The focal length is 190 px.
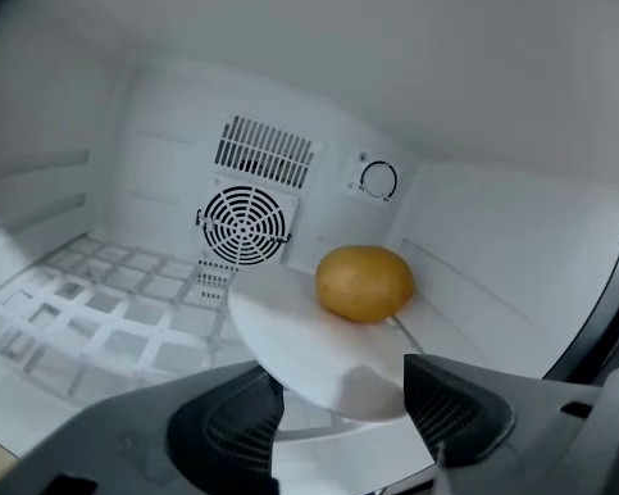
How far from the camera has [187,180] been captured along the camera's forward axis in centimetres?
16.6

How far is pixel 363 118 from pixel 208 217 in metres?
0.17

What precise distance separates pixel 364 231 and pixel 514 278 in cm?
15.3

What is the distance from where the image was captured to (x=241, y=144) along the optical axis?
16.5cm

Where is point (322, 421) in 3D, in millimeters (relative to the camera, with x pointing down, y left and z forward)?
(258, -9, 225)

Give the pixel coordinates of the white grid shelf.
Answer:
(99, 319)

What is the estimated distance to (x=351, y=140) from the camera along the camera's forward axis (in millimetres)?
176

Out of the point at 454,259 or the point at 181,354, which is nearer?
the point at 454,259

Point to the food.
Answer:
(364,281)

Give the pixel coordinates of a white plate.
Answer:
(304, 348)

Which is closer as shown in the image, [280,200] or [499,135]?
[499,135]

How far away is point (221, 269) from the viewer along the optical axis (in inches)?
7.58

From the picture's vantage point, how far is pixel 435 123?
115 mm

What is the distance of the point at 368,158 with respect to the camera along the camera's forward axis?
7.28 inches

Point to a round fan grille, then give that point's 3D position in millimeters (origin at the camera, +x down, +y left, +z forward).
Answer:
[244,225], at (-21, 61, 181)

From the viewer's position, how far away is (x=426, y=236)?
17.1 centimetres

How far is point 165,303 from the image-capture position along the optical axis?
12.3cm

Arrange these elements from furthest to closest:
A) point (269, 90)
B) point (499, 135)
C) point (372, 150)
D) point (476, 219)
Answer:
point (372, 150), point (269, 90), point (476, 219), point (499, 135)

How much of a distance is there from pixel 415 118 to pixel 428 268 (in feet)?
0.43

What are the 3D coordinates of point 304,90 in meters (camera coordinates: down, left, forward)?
(-0.139, 0.009, 0.149)

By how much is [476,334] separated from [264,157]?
229 millimetres
